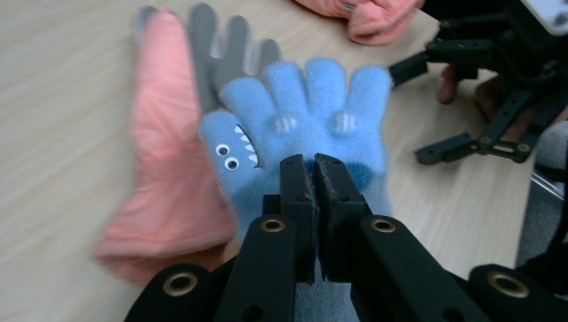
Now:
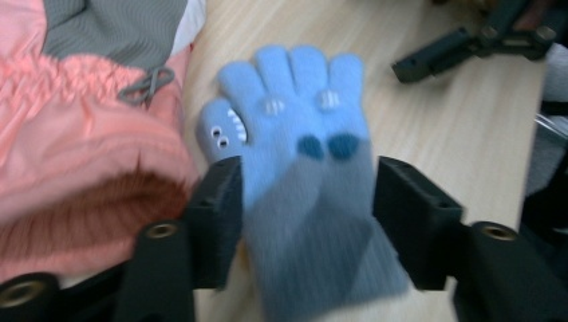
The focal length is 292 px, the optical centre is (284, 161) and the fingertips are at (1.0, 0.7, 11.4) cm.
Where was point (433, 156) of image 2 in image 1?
[445, 222]
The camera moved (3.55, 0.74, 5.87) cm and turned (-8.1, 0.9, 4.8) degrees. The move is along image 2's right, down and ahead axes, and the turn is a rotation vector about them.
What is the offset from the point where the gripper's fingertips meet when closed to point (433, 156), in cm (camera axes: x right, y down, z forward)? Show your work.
In image 1: (445, 222)
Lens distortion: small
Corrected for the turn = (445, 222) rotated by (8.1, -0.9, -4.8) degrees = (439, 167)
Parallax in y = 167 - 156 = 11 px
Pixels from centre = 167 - 161 = 6 px
Depth = (focal length * move down - pixels from centre * move ahead) / parallax = (292 * 0.74 - 6 * 5.87) / 11 = (216.08 - 35.22) / 11 = 180.86 / 11 = 16.4 cm
Right of the camera = (x - centre x) * depth / focal length = (433 - 284) * 16.4 / 292 = 8.4 cm
Down from the camera = (y - centre y) * depth / focal length = (156 - 161) * 16.4 / 292 = -0.3 cm
From the fingertips = (right, down, depth) - fingertips = (8.4, -0.3, 16.4) - (1.0, 0.7, 11.4) = (7.4, -1.0, 5.0) cm
Would closing now pinch that exact spot? no
